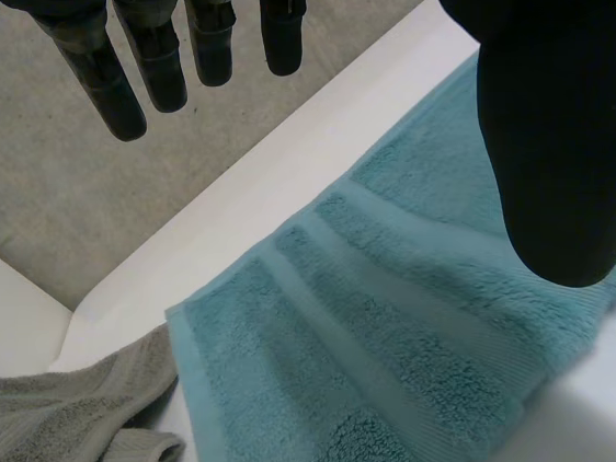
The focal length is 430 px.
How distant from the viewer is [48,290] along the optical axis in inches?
25.62

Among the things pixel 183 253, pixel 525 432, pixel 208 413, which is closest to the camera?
pixel 525 432

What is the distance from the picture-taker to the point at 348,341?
23.5cm

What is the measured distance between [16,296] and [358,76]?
56.3cm

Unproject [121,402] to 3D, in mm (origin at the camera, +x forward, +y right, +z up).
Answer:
(284, -126, -116)

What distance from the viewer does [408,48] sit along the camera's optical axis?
0.557 meters

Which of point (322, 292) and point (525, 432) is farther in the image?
point (322, 292)

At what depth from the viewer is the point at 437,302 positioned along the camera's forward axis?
217 millimetres

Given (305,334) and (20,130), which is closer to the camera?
(305,334)

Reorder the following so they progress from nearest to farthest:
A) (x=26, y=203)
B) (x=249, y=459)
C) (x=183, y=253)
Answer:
(x=249, y=459)
(x=183, y=253)
(x=26, y=203)

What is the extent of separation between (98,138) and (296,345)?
504 millimetres

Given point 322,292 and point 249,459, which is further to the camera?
point 322,292

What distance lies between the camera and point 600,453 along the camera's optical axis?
13.7 cm

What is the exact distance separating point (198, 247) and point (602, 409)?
42.2 centimetres

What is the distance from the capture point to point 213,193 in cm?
63.6

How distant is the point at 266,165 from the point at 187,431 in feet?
1.218

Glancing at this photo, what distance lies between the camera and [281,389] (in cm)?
23.9

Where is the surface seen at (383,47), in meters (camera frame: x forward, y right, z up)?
(0.642, 0.111, 0.272)

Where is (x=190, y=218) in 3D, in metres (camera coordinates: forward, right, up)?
(0.614, -0.169, 0.018)

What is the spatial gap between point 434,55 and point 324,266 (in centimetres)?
31.3

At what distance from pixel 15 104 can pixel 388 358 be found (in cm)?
60.6

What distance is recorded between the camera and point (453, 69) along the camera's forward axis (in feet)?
1.380

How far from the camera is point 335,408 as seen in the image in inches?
8.19
